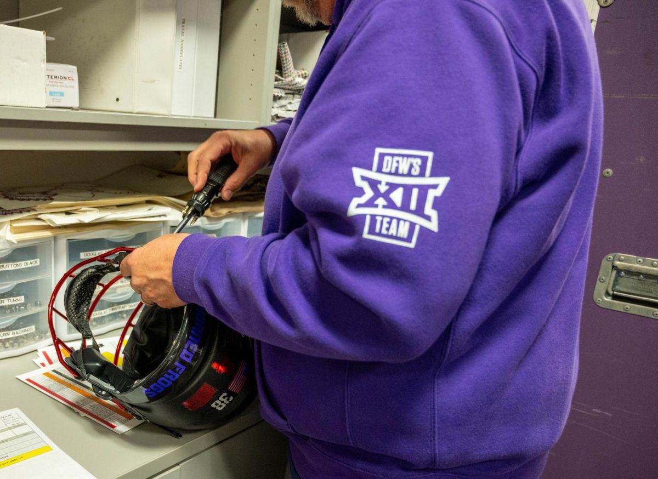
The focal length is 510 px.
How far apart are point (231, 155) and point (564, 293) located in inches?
27.2

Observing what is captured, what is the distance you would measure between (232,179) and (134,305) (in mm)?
468

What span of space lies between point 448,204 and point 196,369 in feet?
1.63

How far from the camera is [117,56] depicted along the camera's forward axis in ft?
3.71

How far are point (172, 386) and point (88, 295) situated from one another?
25 cm

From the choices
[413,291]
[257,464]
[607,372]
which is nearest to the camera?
[413,291]

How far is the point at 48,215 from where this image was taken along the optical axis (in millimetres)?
1034

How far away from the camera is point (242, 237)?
666 mm

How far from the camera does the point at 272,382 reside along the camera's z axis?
0.73m

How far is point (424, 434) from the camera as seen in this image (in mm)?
620

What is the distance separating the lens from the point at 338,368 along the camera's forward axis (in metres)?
0.65

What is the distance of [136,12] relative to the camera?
108 cm

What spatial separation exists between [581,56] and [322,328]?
387mm

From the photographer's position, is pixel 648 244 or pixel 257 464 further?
pixel 648 244

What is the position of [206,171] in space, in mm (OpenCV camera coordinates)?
(-240, -133, 1006)

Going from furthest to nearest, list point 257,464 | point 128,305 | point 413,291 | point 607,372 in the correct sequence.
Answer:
point 607,372 > point 128,305 > point 257,464 > point 413,291

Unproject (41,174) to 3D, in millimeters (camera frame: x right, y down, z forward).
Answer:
(-782, -177, 1391)

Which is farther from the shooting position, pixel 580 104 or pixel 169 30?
pixel 169 30

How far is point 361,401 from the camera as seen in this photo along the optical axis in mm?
633

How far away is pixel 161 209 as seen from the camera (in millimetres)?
1211

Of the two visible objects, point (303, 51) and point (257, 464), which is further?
point (303, 51)

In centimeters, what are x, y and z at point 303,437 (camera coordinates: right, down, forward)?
(-4, 29, 74)

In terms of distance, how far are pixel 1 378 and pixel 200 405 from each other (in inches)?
18.3
